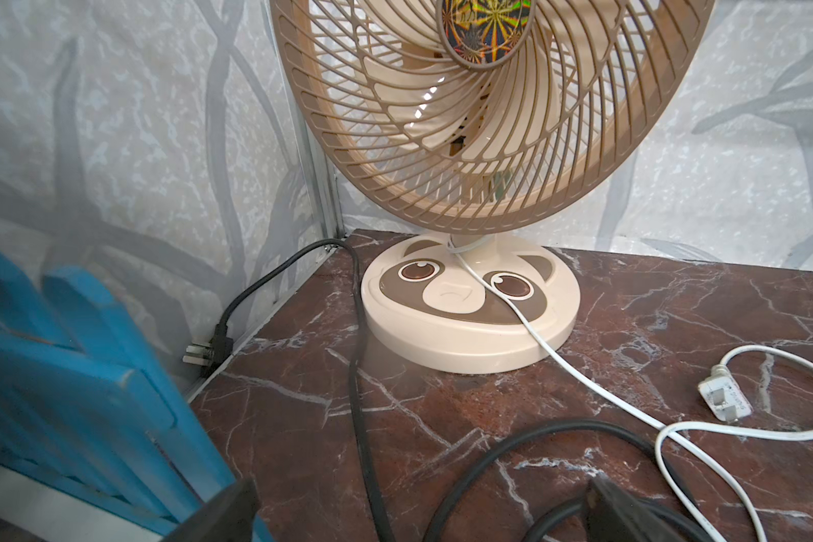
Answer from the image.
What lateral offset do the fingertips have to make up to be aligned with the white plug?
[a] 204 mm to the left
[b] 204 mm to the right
b

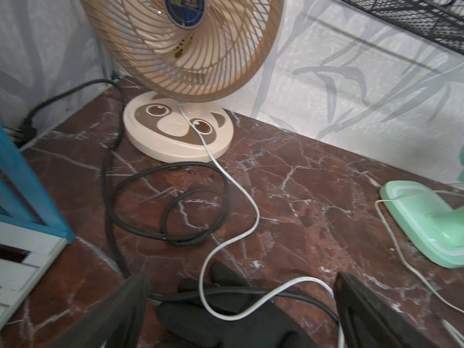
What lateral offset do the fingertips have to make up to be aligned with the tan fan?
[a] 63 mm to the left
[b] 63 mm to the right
a

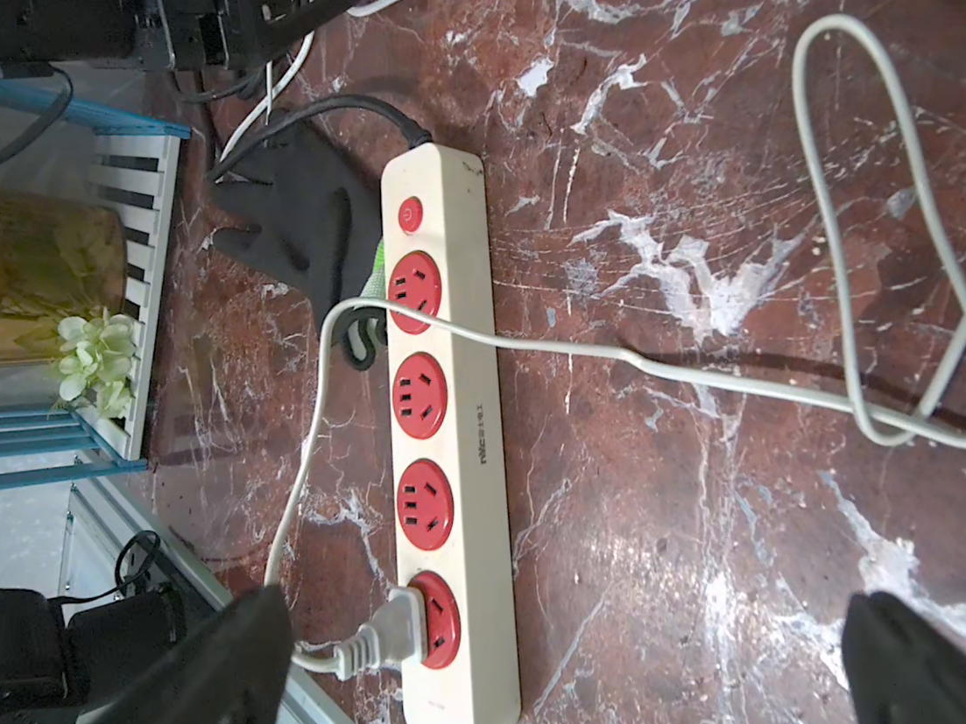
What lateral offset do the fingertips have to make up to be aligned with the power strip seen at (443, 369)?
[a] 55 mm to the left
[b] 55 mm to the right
a

